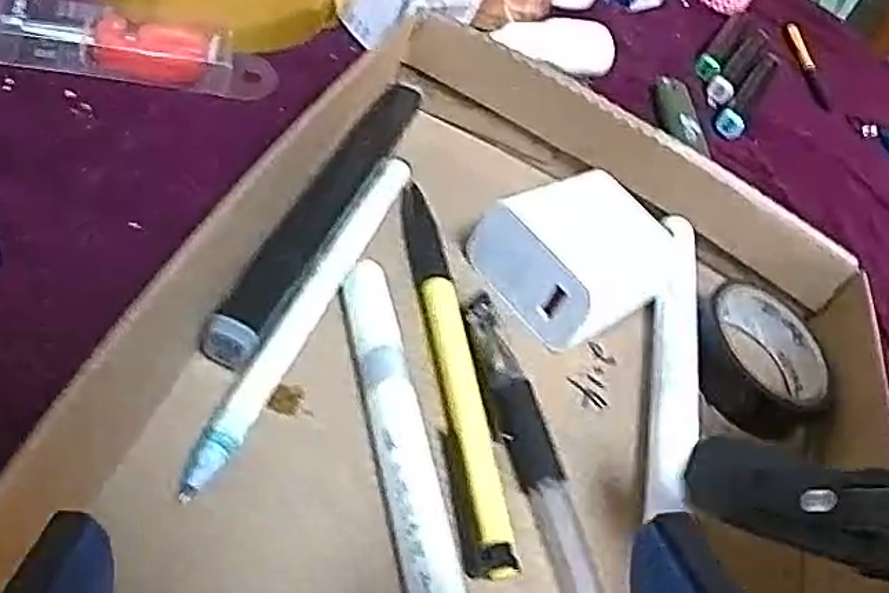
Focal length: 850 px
Question: Would moving the black tape roll at (764, 370) left or right bring it to the horizontal centre of the image?
Answer: Left.

Question: Is the white charger at (572, 258) too wide for a parallel gripper with a 0.036 m stroke? (Y/N)
Answer: Y.

Question: In the photo, is the white charger at (572, 258) right or left of the black tape roll at (764, 370)?
Answer: Left.

Question: Which way must the pen at (488, 538) move to reach the black tape roll at (764, 370), left or right?
Answer: Right.

Question: Considering only the image's vertical axis, to reach the white charger at (572, 258), which way does the pen at (488, 538) need to move?
Answer: Up.

Question: Starting from the white charger at (572, 258), which way in the image do you go to reach the black tape roll at (764, 370): up or down?
Answer: Down.

